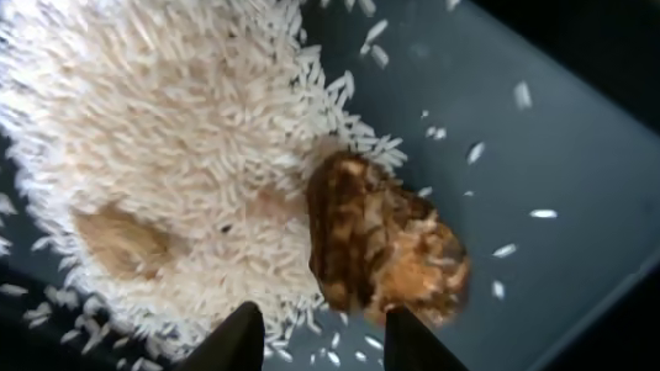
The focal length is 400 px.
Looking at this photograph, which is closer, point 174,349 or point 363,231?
point 363,231

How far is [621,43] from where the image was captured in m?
0.101

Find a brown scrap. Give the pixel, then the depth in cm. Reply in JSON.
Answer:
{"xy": [380, 242], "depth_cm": 9.4}

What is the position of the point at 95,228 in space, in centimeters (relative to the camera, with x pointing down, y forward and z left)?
(1.3, 12.1, 7.2)

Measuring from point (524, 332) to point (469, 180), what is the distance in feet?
0.201

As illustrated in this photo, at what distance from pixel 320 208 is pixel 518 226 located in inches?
2.48

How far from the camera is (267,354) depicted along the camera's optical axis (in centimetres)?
14.3

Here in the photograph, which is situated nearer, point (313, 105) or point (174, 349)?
point (313, 105)

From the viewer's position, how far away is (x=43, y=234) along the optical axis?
0.414 feet

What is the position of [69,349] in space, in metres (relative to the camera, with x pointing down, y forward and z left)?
(0.060, 0.144, 0.095)

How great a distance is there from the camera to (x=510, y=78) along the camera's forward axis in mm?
105

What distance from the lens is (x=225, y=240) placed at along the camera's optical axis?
119 mm

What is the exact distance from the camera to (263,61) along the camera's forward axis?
10.3 cm

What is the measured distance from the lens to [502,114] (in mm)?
109

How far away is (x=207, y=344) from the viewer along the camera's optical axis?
71mm

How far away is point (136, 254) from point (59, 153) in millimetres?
37

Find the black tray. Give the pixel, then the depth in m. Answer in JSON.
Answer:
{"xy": [597, 169], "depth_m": 0.114}

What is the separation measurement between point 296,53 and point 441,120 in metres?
0.043
